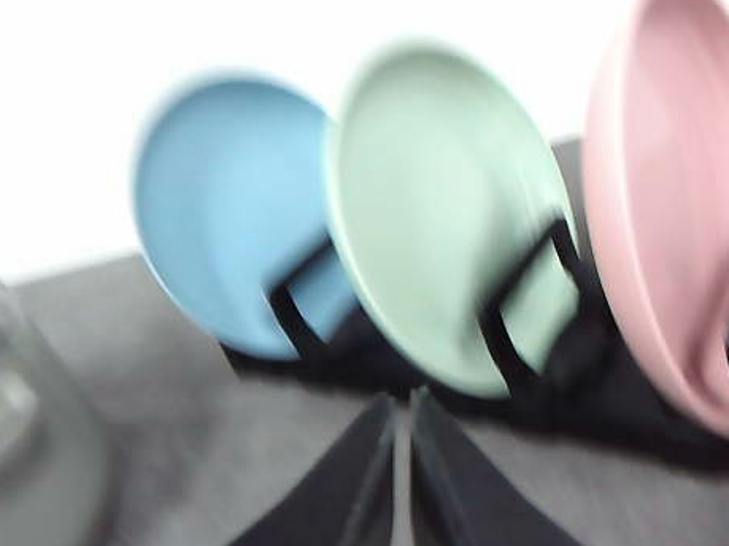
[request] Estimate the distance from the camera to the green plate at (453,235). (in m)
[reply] 0.42 metres
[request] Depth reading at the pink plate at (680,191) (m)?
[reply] 0.36 metres
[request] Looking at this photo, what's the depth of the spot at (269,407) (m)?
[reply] 0.48 metres
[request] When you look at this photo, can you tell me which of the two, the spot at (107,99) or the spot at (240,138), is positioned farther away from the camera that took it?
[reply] the spot at (107,99)
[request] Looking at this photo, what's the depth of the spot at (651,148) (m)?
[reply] 0.35 metres
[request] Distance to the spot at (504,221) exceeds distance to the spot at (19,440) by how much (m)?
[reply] 0.10 metres
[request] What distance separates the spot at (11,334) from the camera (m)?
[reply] 0.39 metres
